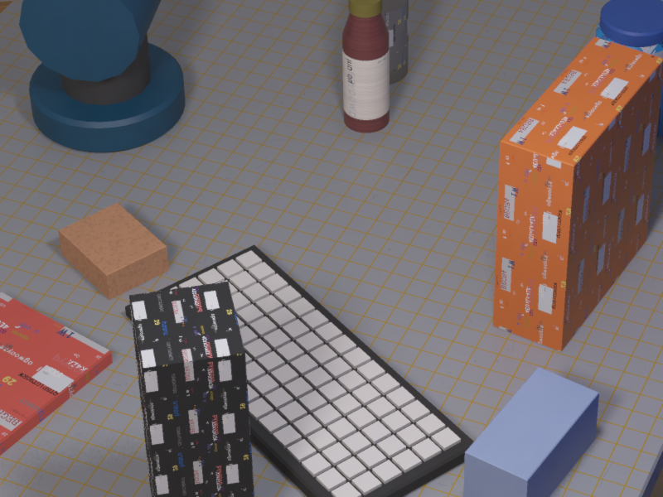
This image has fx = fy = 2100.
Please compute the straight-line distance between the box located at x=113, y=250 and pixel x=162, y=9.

1.3 feet.

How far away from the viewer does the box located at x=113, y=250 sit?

5.8 feet.

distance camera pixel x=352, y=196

6.1 feet.

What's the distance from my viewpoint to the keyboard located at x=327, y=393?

5.4 feet.

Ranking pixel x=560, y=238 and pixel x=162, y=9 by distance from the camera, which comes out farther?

Pixel x=162, y=9.

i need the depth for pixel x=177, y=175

6.2 feet.

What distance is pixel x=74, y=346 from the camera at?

5.6 feet.

